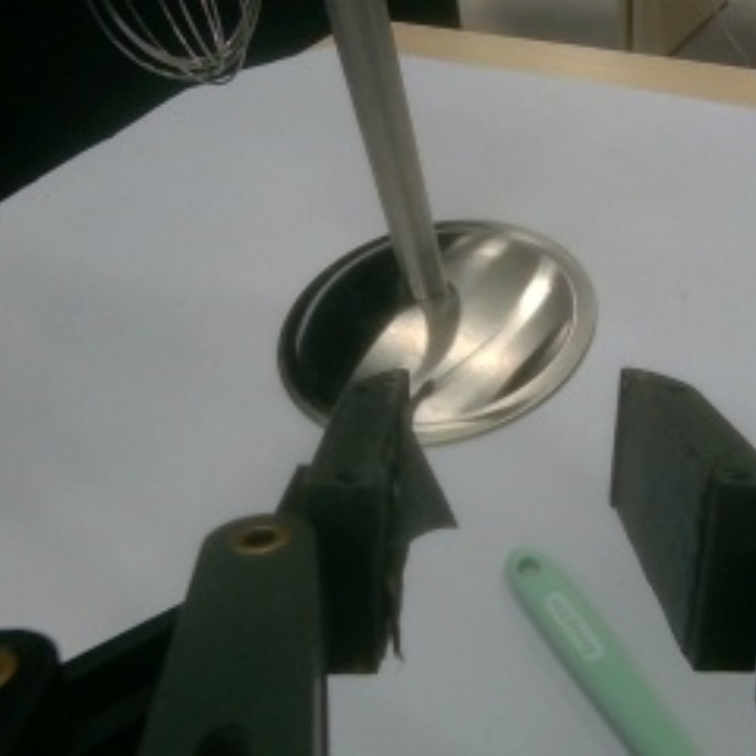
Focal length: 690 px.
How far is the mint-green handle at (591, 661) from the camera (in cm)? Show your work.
Physical size ~ 1.5 cm
Endpoints: (575, 674), (615, 643)
Size in pixels = sqrt((615 - 575)**2 + (674 - 643)**2) = 51 px
Depth = focal length * physical size / size in pixels = 690 * 1.5 / 51 = 20.3 cm
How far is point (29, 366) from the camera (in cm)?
34.8
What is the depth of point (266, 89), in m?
0.524
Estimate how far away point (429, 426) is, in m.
0.275
